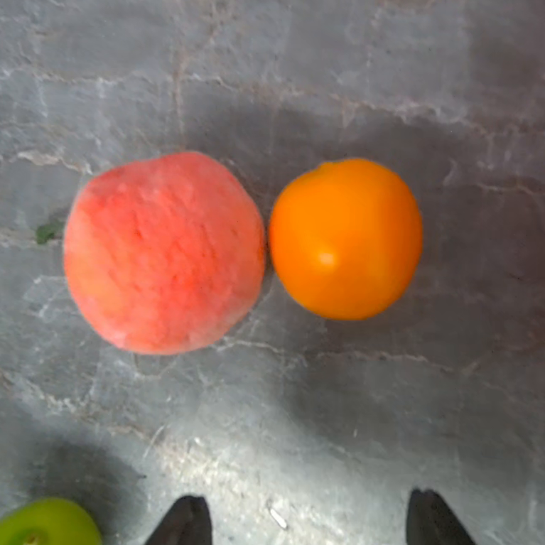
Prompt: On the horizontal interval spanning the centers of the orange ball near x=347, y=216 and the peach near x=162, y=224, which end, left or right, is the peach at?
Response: left

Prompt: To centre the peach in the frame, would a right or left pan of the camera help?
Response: left

